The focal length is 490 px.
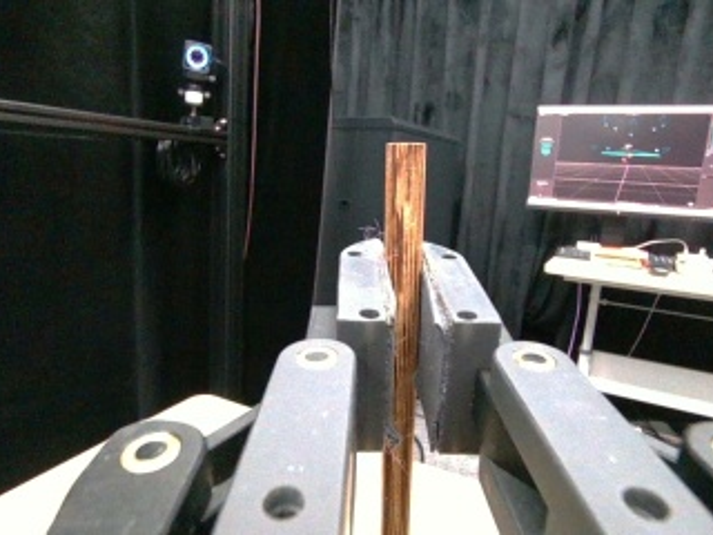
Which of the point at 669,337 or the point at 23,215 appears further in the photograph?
the point at 669,337

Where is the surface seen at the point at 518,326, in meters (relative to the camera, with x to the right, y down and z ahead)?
(0.683, 0.250, 2.044)

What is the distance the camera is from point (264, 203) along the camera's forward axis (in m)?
1.521

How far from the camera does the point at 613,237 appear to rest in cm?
171.6

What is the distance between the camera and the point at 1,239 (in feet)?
3.524

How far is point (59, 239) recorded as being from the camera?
1.180m

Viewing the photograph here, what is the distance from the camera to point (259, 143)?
4.891 feet

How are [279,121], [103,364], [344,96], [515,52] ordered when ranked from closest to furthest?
[103,364]
[279,121]
[515,52]
[344,96]

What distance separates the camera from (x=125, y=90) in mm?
1255

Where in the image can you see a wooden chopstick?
(402,335)

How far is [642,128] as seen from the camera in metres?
1.546

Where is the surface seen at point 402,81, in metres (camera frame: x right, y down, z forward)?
(0.205, -0.834, 2.166)

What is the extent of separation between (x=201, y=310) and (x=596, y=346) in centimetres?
149.2

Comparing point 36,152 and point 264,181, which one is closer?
point 36,152

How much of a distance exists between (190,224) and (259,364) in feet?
1.703

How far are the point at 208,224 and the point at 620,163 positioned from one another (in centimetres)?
135.9

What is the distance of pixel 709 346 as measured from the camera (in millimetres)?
1689

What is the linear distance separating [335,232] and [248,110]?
470 millimetres
